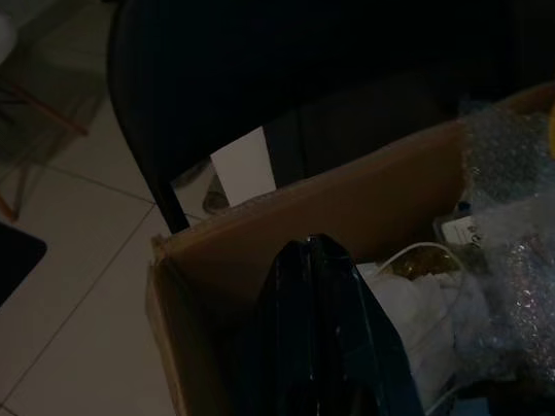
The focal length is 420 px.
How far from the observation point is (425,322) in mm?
342

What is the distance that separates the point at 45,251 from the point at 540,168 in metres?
1.057

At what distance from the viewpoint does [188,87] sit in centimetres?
37.9

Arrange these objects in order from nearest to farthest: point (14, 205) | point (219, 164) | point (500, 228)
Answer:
1. point (500, 228)
2. point (219, 164)
3. point (14, 205)

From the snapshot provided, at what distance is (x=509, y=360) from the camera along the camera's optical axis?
31.9 centimetres

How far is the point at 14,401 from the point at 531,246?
968mm

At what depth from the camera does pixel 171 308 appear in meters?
0.294

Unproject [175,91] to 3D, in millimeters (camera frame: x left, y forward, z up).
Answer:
(91, 376, 105)

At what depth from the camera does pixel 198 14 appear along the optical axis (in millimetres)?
360

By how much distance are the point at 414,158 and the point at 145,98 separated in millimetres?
236

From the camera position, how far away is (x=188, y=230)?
32.8cm

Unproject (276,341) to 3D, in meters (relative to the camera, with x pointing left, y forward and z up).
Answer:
(0.000, 0.072, -0.023)

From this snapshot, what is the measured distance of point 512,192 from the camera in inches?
12.99

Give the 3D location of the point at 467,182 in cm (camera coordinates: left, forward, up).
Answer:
(-15.7, 34.9, 2.1)

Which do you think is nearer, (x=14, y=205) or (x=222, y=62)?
(x=222, y=62)

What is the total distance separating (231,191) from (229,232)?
57.2 cm

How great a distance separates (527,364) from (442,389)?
0.066 m

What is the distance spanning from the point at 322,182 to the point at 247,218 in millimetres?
66

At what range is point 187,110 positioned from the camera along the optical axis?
38.6cm

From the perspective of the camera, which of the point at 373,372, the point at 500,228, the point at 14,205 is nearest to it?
the point at 373,372

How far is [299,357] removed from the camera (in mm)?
70

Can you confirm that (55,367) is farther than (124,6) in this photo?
Yes

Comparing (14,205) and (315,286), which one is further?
(14,205)
